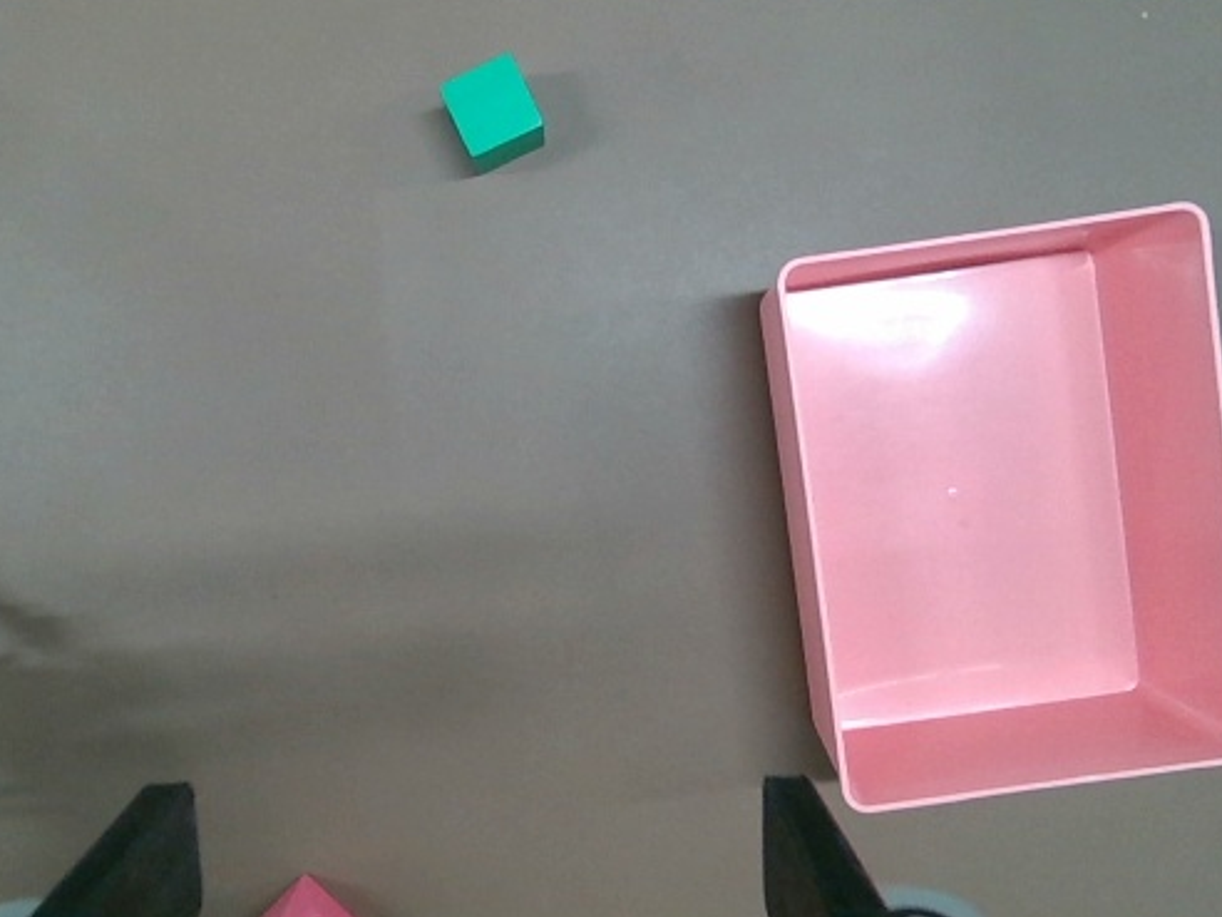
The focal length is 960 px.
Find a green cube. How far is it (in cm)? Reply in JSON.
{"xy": [493, 105], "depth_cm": 58.1}
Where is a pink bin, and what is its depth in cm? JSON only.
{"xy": [999, 401], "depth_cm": 63.3}
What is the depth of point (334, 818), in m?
0.66
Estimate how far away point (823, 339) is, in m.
0.63
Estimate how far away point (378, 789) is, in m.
0.66
